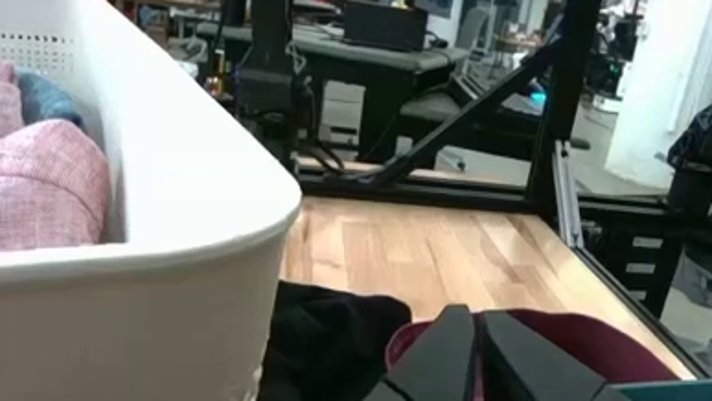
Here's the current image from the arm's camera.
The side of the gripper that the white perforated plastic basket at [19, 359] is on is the left.
